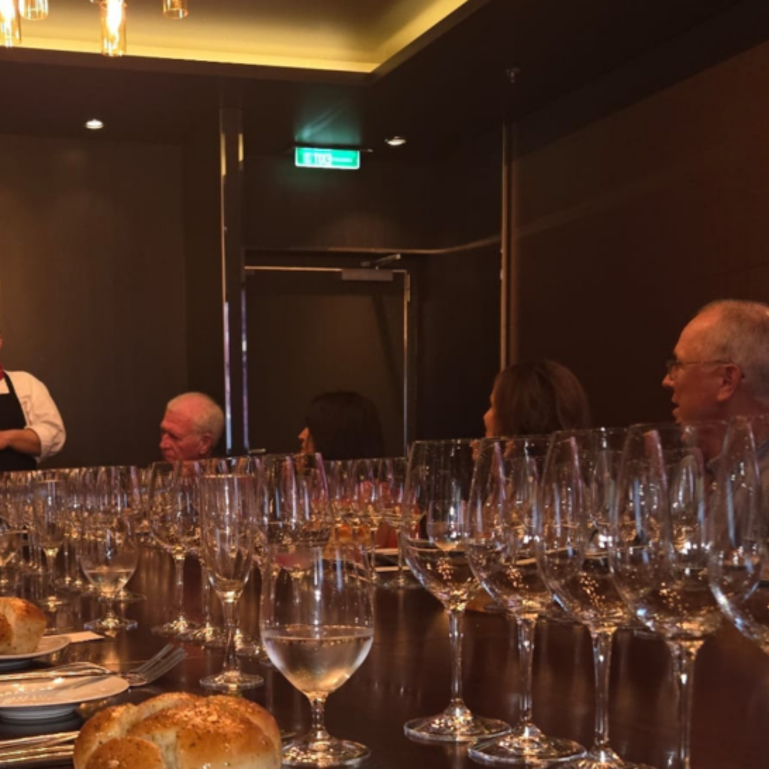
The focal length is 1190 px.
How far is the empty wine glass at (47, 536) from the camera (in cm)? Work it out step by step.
Edge pixels: (46, 478), (54, 611)
Physical size: about 22.4 cm
Apparent size = sqrt((54 - 46)^2 + (611 - 478)^2) = 133 px
Depth = focal length * physical size / apparent size = 1190 * 22.4 / 133 = 200.4 cm
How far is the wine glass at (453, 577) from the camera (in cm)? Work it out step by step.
Edge pixels: (449, 440), (457, 743)
Physical size: about 27.4 cm
Apparent size = sqrt((457 - 449)^2 + (743 - 440)^2) = 303 px
Depth = focal length * physical size / apparent size = 1190 * 27.4 / 303 = 107.6 cm
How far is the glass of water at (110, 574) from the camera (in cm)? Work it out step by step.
Edge pixels: (108, 514), (108, 636)
Physical size: about 17.3 cm
Apparent size = 636 - 514 = 122 px
Depth = focal length * physical size / apparent size = 1190 * 17.3 / 122 = 168.7 cm
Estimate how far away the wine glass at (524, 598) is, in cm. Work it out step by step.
Edge pixels: (489, 439), (528, 765)
Physical size: about 27.4 cm
Apparent size = sqrt((528 - 489)^2 + (765 - 439)^2) = 328 px
Depth = focal length * physical size / apparent size = 1190 * 27.4 / 328 = 99.4 cm
